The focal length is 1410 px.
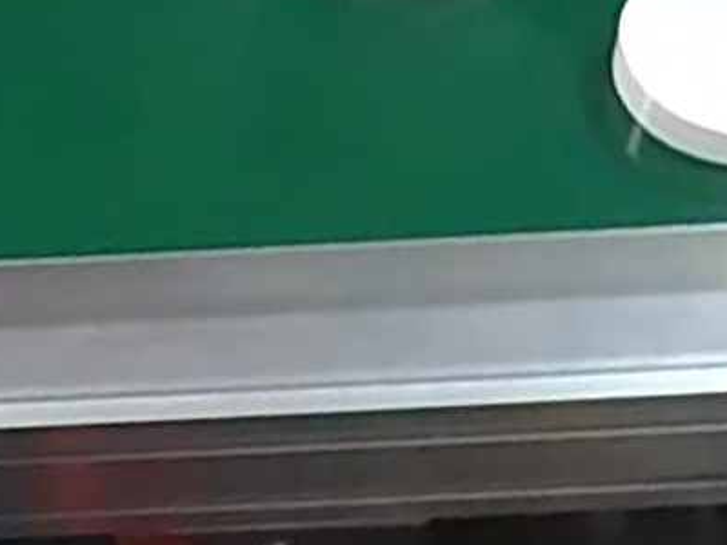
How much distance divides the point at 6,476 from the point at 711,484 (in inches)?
8.97

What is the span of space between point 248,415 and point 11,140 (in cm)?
44.9

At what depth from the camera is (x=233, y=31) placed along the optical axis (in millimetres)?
860

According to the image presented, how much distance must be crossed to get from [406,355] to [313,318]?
0.03 metres

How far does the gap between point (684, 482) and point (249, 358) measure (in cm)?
15.3

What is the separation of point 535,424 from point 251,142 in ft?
1.60

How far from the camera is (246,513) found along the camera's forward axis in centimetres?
47.3

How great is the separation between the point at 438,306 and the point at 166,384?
85 mm

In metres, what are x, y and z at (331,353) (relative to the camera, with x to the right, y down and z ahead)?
(-0.010, 0.024, 0.426)

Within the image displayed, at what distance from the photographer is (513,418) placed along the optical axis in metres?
0.43

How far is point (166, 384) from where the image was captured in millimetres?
418

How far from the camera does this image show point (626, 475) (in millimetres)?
469

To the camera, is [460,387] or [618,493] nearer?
[460,387]

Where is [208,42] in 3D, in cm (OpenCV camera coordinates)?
(-9.8, -14.5, 87.9)

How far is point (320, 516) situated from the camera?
1.570 ft

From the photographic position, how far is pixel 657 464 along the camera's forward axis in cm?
46.4

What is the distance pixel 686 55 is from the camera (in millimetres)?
492

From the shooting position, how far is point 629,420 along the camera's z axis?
43.5 cm

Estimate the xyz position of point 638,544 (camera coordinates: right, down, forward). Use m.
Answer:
(0.205, 0.203, 1.098)
